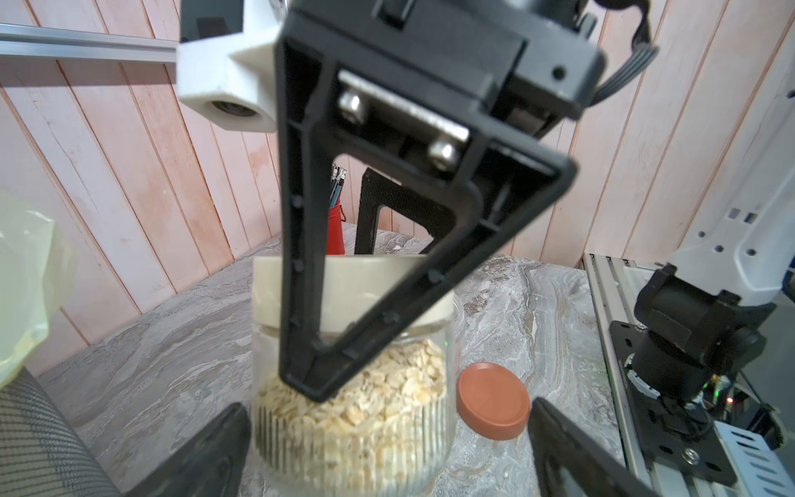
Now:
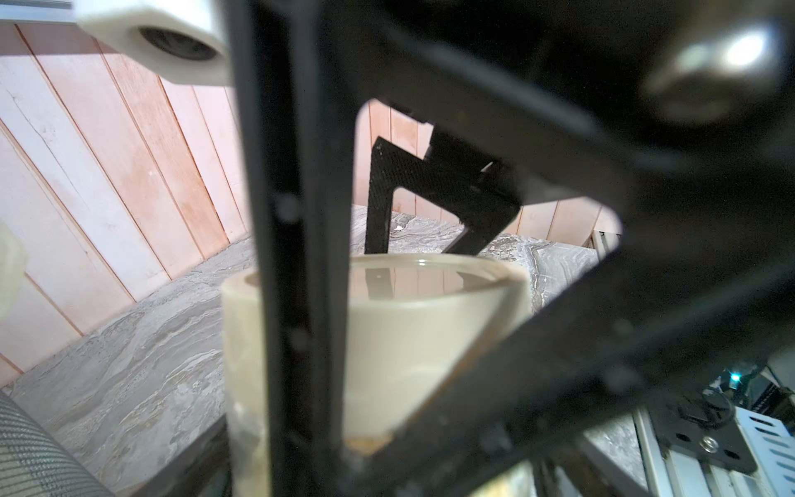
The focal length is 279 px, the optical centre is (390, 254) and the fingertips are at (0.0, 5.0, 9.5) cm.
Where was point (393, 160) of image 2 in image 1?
[378, 184]
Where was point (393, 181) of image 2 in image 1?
[377, 200]
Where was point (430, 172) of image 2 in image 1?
[405, 194]
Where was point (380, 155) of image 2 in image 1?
[368, 181]
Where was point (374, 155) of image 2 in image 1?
[363, 181]
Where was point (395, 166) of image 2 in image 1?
[379, 189]
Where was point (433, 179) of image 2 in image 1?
[407, 199]
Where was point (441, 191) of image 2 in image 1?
[413, 209]
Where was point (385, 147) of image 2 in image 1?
[372, 175]
